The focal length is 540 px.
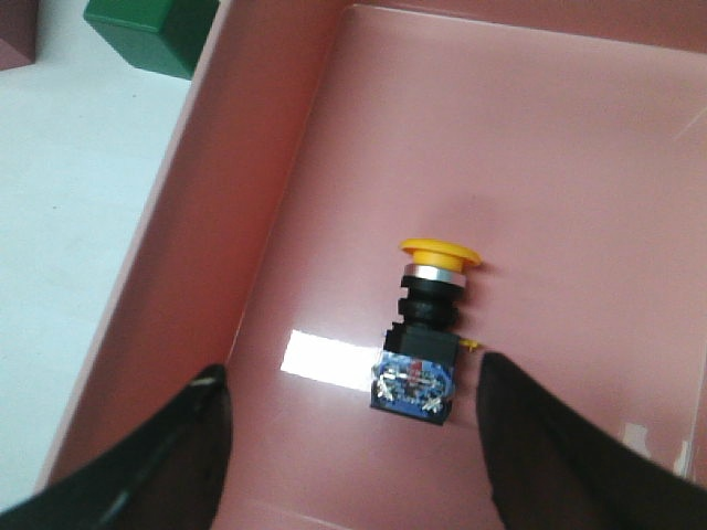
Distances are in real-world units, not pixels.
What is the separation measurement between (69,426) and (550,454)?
0.534 ft

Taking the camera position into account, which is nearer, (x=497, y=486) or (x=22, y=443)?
(x=497, y=486)

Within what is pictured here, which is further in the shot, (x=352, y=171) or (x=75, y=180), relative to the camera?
(x=75, y=180)

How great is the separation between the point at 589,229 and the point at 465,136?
0.08 metres

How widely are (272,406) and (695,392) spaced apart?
0.641ft

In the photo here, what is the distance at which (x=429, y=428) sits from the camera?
25.9 centimetres

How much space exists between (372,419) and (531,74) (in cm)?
19.8

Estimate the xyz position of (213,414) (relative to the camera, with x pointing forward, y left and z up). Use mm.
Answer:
(100, 25, -30)

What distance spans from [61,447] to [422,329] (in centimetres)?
14.3

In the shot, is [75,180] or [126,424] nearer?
[126,424]

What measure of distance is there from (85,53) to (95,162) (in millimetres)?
77

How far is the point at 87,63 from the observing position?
0.35 m

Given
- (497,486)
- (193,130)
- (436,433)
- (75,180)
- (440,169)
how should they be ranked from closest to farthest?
1. (497,486)
2. (193,130)
3. (436,433)
4. (440,169)
5. (75,180)

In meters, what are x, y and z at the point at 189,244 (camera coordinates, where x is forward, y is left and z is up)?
(0.224, 0.066, 0.003)

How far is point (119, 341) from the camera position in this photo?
19.6 centimetres

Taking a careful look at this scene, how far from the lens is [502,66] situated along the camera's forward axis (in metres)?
0.30

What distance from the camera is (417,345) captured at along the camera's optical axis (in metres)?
0.24

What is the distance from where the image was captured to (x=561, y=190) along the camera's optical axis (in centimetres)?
27.7

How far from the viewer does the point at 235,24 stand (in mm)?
219

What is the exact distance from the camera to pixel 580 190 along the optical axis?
0.28 metres

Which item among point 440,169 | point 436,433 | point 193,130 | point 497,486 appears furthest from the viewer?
point 440,169

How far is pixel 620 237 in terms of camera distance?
0.877ft

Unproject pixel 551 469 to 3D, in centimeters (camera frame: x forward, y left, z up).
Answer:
(8.0, -3.0, -3.2)
